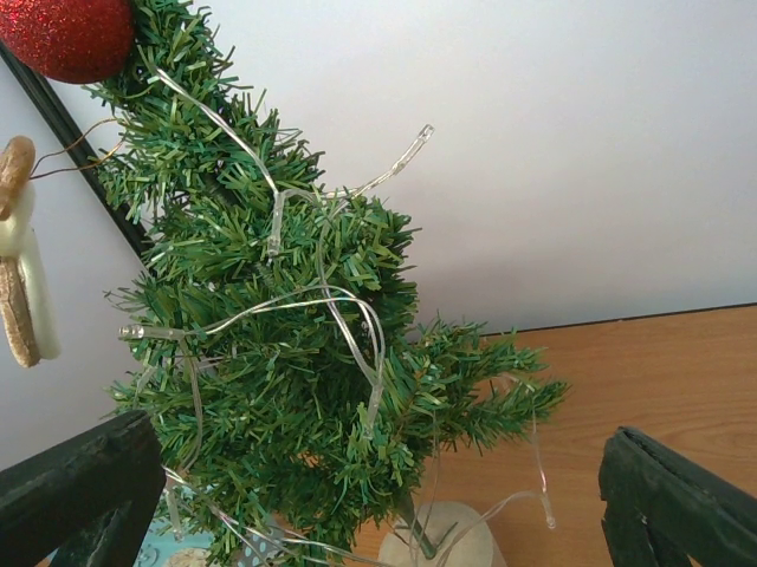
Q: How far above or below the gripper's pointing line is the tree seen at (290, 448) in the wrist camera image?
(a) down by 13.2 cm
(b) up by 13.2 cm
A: a
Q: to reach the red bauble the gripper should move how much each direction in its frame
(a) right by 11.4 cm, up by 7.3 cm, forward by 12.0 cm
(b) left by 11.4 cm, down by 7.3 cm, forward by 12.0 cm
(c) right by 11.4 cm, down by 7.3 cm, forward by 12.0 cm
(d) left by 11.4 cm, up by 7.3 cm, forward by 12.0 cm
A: d
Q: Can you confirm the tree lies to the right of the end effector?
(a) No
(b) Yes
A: a
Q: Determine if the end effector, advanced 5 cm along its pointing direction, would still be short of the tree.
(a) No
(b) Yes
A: b
